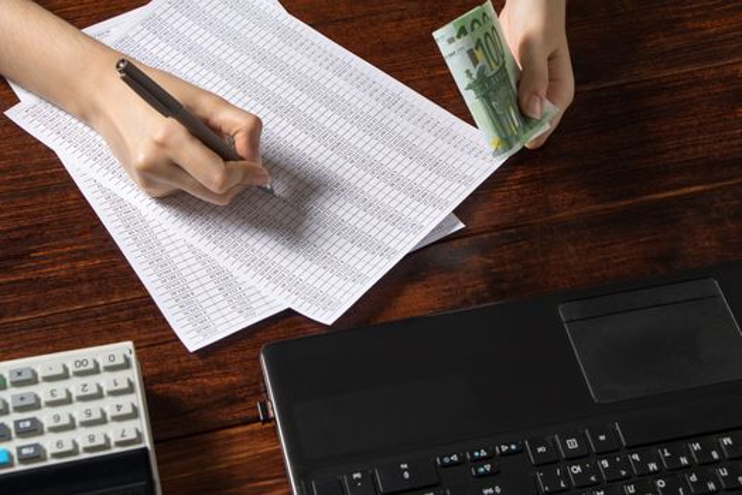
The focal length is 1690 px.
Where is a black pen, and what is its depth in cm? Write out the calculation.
Location: (177, 112)
Edge pixels: (116, 62), (274, 193)
Span in the image = √((274 − 116)² + (193 − 62)²) = 205 px
Real span ≈ 13.8 cm
Depth = focal length × real span ÷ span in the image = 1690 × 13.8 ÷ 205 = 113.8 cm
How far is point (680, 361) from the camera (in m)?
1.12
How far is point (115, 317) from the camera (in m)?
1.15
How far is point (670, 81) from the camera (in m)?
1.28
